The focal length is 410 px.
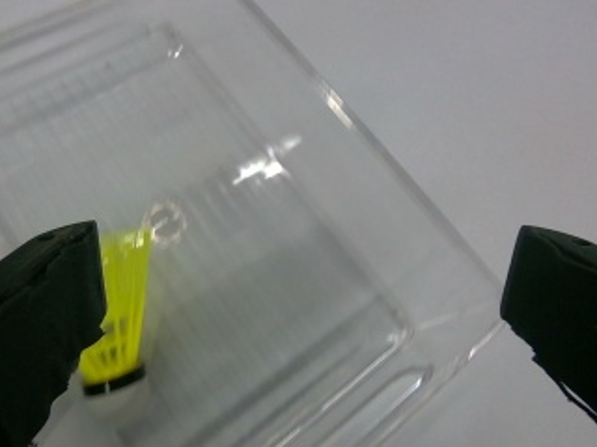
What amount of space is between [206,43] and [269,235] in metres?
0.138

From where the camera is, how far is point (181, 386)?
0.631 ft

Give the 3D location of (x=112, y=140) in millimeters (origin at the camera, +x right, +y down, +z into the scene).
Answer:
(-108, -48, 227)

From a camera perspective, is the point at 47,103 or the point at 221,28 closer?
the point at 47,103

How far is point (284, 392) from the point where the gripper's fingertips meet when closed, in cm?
11.6

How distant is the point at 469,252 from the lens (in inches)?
9.71

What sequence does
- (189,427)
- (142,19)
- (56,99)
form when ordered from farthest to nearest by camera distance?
(142,19), (56,99), (189,427)

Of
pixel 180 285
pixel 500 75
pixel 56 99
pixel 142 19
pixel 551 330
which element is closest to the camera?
pixel 551 330

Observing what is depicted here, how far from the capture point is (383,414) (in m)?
0.207

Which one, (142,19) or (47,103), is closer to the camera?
(47,103)

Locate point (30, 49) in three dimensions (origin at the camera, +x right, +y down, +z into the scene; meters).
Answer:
(-0.167, -0.109, 0.237)

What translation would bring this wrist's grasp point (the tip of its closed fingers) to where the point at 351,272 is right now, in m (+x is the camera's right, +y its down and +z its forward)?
(0.029, 0.020, 0.114)

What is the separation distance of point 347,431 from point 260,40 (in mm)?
243

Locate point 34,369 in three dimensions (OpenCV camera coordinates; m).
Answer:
(-0.043, 0.024, 0.062)

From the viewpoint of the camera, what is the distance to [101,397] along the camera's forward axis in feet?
0.600

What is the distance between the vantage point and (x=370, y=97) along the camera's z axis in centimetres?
27.2

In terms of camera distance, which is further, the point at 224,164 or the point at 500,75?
the point at 500,75

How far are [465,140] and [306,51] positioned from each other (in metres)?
0.121

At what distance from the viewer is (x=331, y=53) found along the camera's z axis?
10.98 inches

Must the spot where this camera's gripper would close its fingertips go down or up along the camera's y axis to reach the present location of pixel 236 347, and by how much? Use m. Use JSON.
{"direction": "down", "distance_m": 0.055}

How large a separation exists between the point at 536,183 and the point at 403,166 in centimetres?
8.9

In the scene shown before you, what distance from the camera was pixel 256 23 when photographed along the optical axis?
0.905ft

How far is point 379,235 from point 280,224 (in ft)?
0.190

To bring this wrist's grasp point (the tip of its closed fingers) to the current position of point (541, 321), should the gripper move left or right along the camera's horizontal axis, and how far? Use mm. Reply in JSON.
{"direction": "right", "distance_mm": 48}

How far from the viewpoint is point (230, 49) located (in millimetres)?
264

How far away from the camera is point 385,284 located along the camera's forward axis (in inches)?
9.06

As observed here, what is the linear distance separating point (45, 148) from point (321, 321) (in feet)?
0.598
